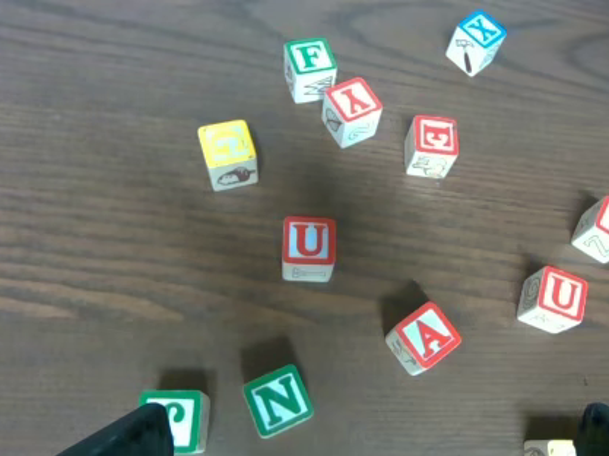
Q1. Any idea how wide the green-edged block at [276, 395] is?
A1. Maybe 0.03 metres.

